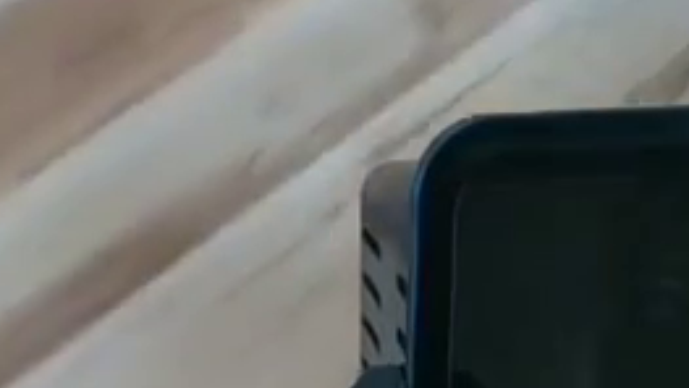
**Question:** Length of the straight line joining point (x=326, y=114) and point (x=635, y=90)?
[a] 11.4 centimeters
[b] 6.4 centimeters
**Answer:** a

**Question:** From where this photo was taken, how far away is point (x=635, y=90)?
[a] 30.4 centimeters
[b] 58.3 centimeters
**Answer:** a

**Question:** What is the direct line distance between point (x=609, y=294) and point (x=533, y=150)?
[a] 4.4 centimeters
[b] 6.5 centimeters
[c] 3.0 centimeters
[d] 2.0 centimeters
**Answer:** b

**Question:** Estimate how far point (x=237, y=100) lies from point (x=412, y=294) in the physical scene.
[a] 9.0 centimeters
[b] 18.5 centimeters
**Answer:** b

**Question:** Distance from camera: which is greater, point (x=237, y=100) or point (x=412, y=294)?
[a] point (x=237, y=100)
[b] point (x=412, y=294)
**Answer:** a

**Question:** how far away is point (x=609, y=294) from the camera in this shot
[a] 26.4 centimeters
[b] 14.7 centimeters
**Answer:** b

